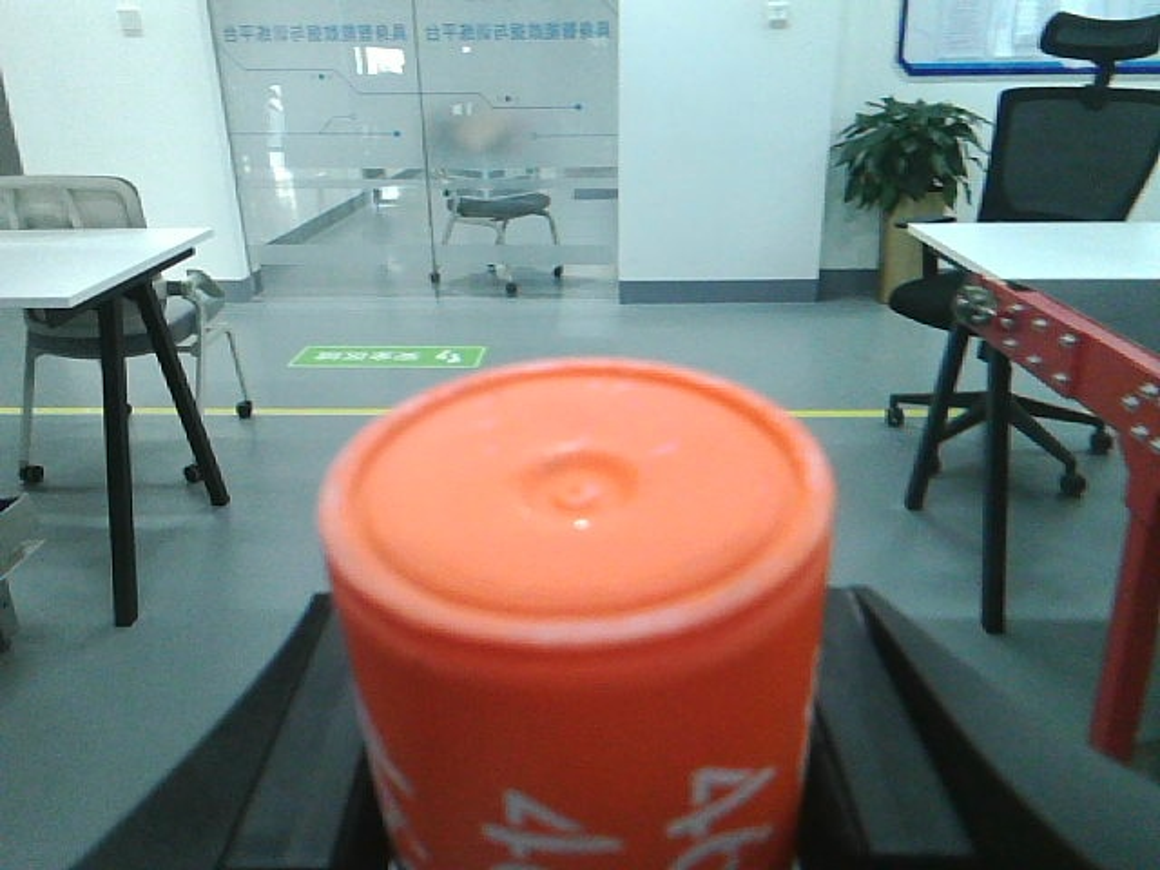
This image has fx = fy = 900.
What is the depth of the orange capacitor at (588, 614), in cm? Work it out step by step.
Real size ~ 4.1 cm
Edges: (338, 614), (823, 614)
Size in the image = 823 - 338 = 485 px
Depth = focal length * real size / size in the image = 900 * 4.1 / 485 = 7.6 cm
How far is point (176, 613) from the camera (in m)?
2.007
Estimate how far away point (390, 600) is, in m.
0.071
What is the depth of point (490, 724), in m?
0.071
